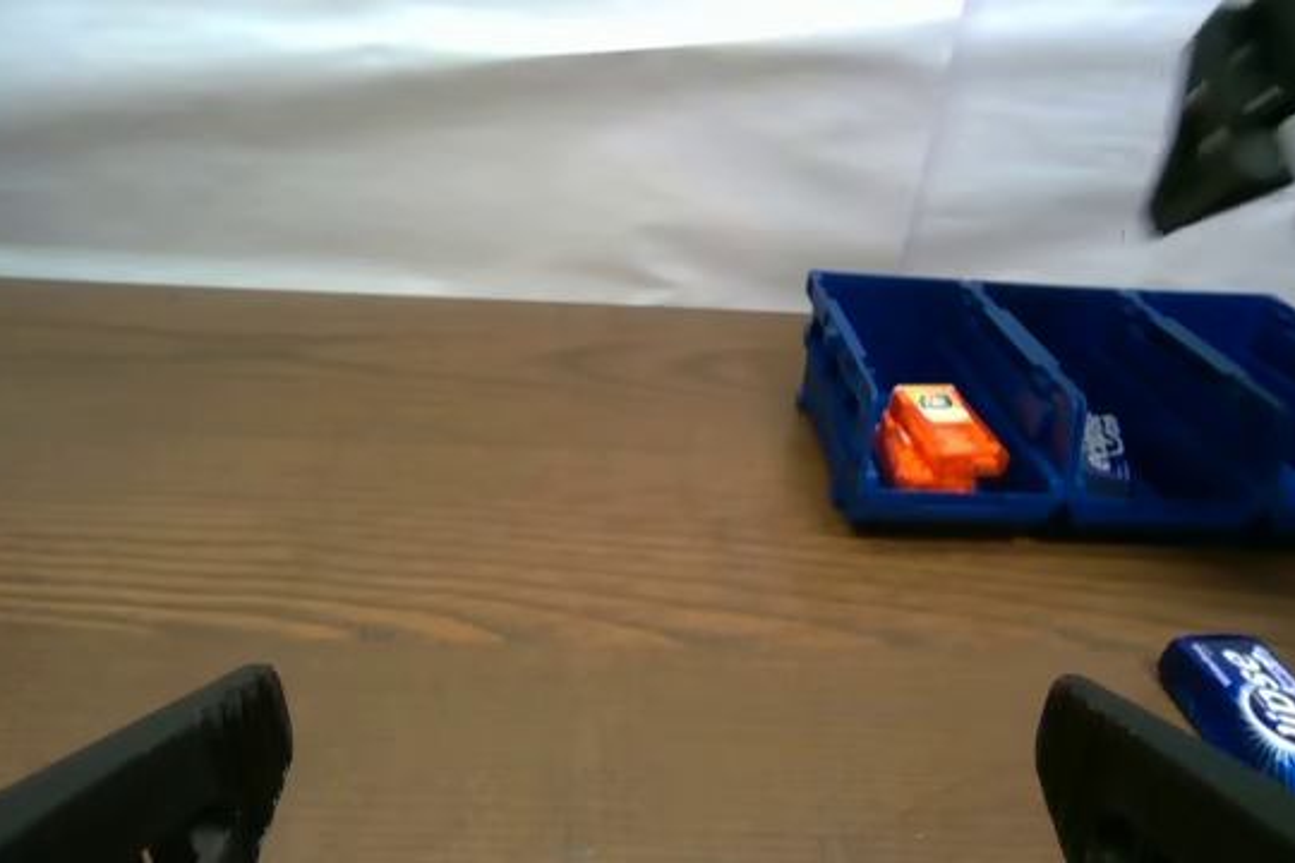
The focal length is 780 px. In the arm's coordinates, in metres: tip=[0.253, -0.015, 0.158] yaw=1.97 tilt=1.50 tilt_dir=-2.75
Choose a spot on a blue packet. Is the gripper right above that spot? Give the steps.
Blue packet: at (1253, 710)
Spot straight below the gripper: below the image
Gap right in the image ≈ 0.219 m
Gap up in the image ≈ 0.135 m
Image right, in the arm's axes = (cos(yaw), sin(yaw)) = (cos(1.97), sin(1.97)) = (-0.389, 0.921)
Image up, in the arm's axes = (-sin(yaw), cos(yaw)) = (-0.921, -0.389)
Move = gap right × image right + gap up × image up = 0.219 × (-0.389, 0.921) + 0.135 × (-0.921, -0.389) = (-0.210, 0.149) m
New position = tip + move = (0.253, -0.015) + (-0.210, 0.149) = (0.043, 0.134) m
Length of the move = √((-0.210)² + 0.149²) = 0.257 m
Lined up (within 0.02 m)? 0.257 ≥ 0.02, so no
